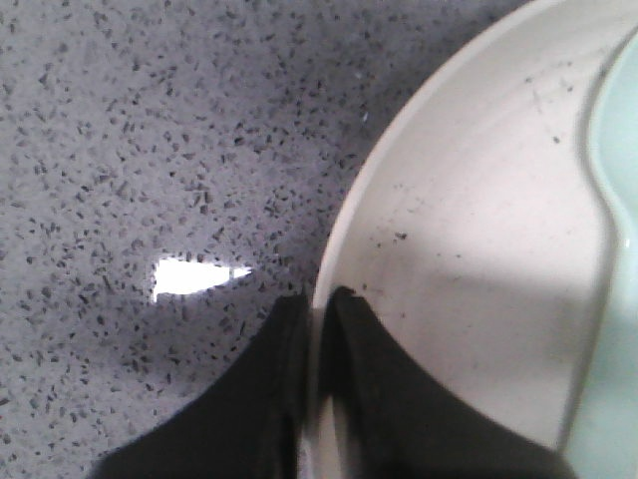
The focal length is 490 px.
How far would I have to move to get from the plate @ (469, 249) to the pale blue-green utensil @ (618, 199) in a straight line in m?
0.04

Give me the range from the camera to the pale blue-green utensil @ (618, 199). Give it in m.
0.14

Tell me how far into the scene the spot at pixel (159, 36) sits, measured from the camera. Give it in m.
0.14

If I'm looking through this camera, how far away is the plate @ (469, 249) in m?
0.14

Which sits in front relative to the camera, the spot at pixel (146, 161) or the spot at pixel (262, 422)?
spot at pixel (262, 422)

